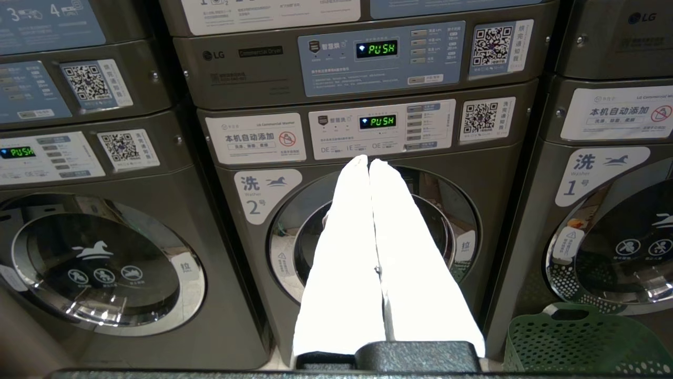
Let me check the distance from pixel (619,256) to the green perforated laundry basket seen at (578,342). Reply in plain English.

About 0.344 meters, straight-line.

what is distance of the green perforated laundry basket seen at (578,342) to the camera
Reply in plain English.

1.043 meters from the camera.

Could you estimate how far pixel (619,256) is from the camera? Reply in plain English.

Approximately 0.869 meters.

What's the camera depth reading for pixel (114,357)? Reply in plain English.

It's about 1.174 meters away.

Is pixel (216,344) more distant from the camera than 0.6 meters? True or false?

true

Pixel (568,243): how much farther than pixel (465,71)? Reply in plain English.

My estimate is 0.224 meters.

